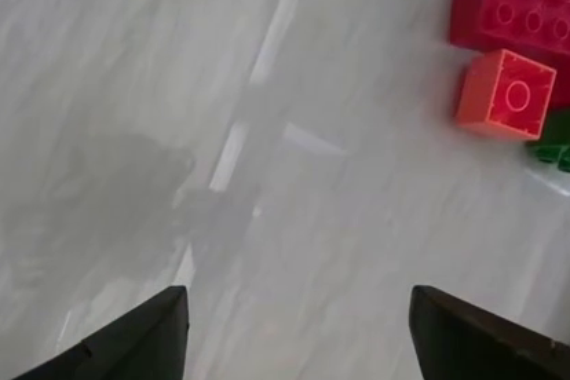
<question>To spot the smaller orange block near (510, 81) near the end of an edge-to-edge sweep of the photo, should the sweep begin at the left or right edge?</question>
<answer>Left.</answer>
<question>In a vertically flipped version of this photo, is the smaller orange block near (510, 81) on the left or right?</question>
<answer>Right.</answer>
